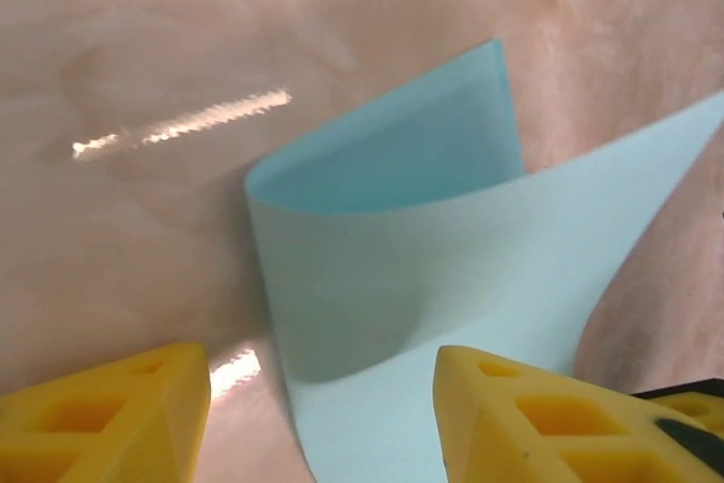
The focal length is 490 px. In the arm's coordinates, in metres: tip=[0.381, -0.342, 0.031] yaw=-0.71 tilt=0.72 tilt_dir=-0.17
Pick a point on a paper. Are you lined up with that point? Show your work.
Paper: pixel (408, 239)
Where the gripper would land if it went straight down: (281, 342)
Offset right in the picture ≈ 0.036 m
Offset up in the picture ≈ 0.018 m
Picture right, in the arm's axes = (cos(yaw), sin(yaw)) = (cos(-0.71), sin(-0.71)) = (0.758, -0.652)
Picture up, in the arm's axes = (-sin(yaw), cos(yaw)) = (0.652, 0.758)
Move = offset right × picture right + offset up × picture up = 0.036 × (0.758, -0.652) + 0.018 × (0.652, 0.758) = (0.039, -0.010) m
Target = tip + move = (0.381, -0.342) + (0.039, -0.010) = (0.420, -0.352) m
Distance to move = √(0.039² + (-0.010)²) = 0.040 m
Lined up (within 0.02 m)? 0.040 ≥ 0.02, so no
